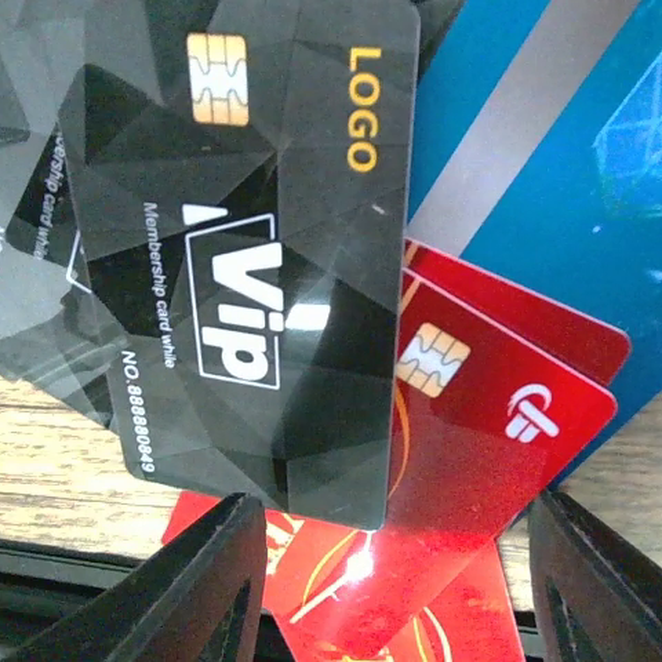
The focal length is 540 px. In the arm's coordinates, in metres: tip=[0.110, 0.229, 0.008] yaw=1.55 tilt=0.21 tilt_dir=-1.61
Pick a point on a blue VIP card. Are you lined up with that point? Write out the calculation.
Blue VIP card: at (622, 155)
Where the gripper would land: (400, 517)
Gap right in the image ~ 0.027 m
Gap up in the image ~ 0.063 m
Image right, in the arm's axes = (cos(yaw), sin(yaw)) = (cos(1.55), sin(1.55)) = (0.021, 1.000)
Image up, in the arm's axes = (-sin(yaw), cos(yaw)) = (-1.000, 0.021)
Move = gap right * image right + gap up * image up = 0.027 * (0.021, 1.000) + 0.063 * (-1.000, 0.021) = (-0.062, 0.028) m
New position = tip + move = (0.110, 0.229) + (-0.062, 0.028) = (0.048, 0.257) m
Length of the move = sqrt((-0.062)**2 + 0.028**2) = 0.068 m
Lined up (within 0.02 m)? 0.068 >= 0.02, so no
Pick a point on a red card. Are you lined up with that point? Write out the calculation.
Red card: at (582, 341)
Where the gripper would land: (400, 517)
Gap right in the image ~ 0.025 m
Gap up in the image ~ 0.038 m
Image right, in the arm's axes = (cos(yaw), sin(yaw)) = (cos(1.55), sin(1.55)) = (0.021, 1.000)
Image up, in the arm's axes = (-sin(yaw), cos(yaw)) = (-1.000, 0.021)
Move = gap right * image right + gap up * image up = 0.025 * (0.021, 1.000) + 0.038 * (-1.000, 0.021) = (-0.037, 0.026) m
New position = tip + move = (0.110, 0.229) + (-0.037, 0.026) = (0.073, 0.255) m
Length of the move = sqrt((-0.037)**2 + 0.026**2) = 0.045 m
Lined up (within 0.02 m)? 0.045 >= 0.02, so no
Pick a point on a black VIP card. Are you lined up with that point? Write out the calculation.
Black VIP card: at (236, 131)
Where the gripper would land: (400, 517)
Gap right in the image ~ -0.022 m
Gap up in the image ~ 0.065 m
Image right, in the arm's axes = (cos(yaw), sin(yaw)) = (cos(1.55), sin(1.55)) = (0.021, 1.000)
Image up, in the arm's axes = (-sin(yaw), cos(yaw)) = (-1.000, 0.021)
Move = gap right * image right + gap up * image up = -0.022 * (0.021, 1.000) + 0.065 * (-1.000, 0.021) = (-0.065, -0.021) m
New position = tip + move = (0.110, 0.229) + (-0.065, -0.021) = (0.045, 0.208) m
Length of the move = sqrt((-0.065)**2 + (-0.021)**2) = 0.068 m
Lined up (within 0.02 m)? 0.068 >= 0.02, so no
